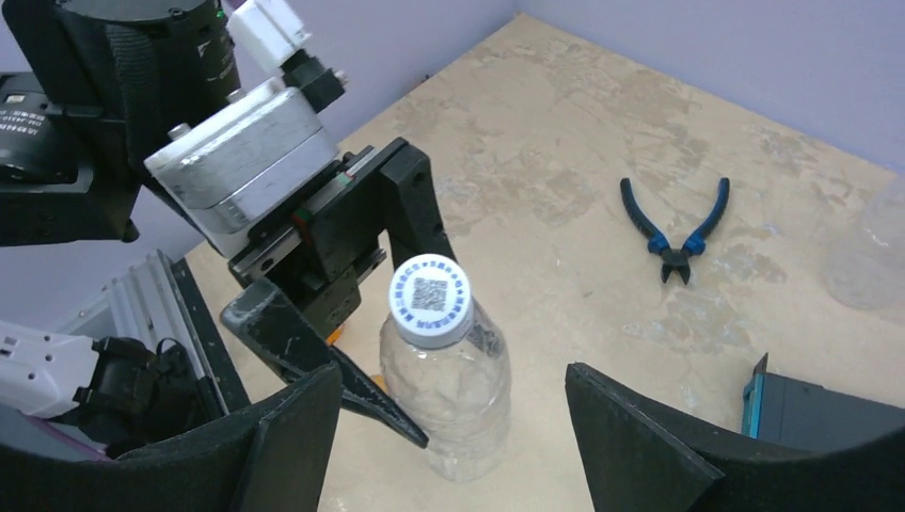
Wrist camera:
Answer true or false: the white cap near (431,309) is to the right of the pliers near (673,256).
false
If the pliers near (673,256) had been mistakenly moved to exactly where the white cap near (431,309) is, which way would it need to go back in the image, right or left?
right
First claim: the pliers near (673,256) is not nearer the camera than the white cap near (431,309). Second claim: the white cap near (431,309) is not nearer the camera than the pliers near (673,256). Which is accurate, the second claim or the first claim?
the first claim
